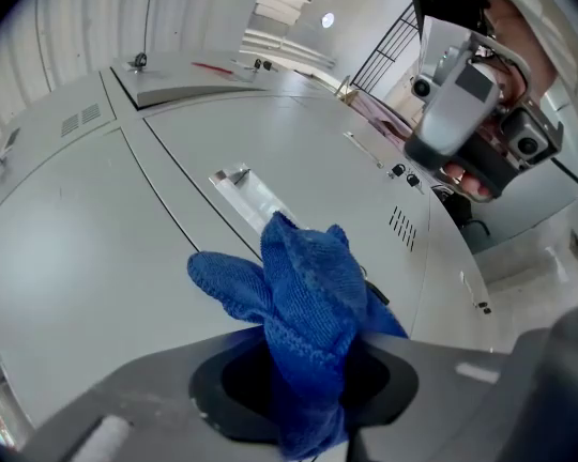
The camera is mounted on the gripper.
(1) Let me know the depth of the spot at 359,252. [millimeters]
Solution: That's 168 mm.
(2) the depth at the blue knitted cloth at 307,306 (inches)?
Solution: I'd say 2.9 in.
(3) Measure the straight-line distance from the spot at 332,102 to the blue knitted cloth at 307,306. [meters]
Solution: Around 0.596 m.
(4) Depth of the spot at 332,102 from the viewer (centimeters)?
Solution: Looks like 43.7 cm.
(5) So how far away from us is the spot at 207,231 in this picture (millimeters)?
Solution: The camera is 117 mm from the spot at 207,231.
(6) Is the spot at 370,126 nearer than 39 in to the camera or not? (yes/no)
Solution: Yes
